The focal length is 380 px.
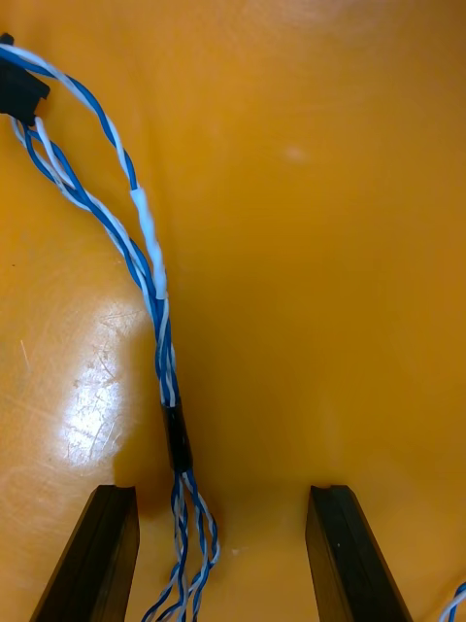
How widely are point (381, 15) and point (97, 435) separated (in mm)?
112

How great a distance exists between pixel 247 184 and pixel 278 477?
0.07 m

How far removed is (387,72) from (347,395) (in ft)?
0.22

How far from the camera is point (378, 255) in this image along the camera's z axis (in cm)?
8.2

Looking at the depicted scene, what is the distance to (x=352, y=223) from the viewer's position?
8.0 centimetres

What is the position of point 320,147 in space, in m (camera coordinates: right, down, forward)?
(0.019, -0.033, 0.077)

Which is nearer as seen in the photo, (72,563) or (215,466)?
(72,563)

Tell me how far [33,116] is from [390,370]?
0.09 meters

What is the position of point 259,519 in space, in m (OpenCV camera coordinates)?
(0.010, 0.057, 0.104)

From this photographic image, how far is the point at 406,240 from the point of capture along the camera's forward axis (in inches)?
3.16

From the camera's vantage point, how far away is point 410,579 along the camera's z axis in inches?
4.12

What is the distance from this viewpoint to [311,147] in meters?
0.08

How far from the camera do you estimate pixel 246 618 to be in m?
0.12

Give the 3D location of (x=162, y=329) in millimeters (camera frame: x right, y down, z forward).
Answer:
(-14, 4, 87)

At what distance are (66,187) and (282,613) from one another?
0.13 metres

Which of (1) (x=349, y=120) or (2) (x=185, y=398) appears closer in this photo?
(1) (x=349, y=120)

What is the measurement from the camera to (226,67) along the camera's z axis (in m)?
0.07

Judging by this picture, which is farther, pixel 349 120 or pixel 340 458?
pixel 340 458

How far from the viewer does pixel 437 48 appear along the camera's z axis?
0.07 metres

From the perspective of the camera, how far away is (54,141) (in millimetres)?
80

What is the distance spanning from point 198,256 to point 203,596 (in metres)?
0.10
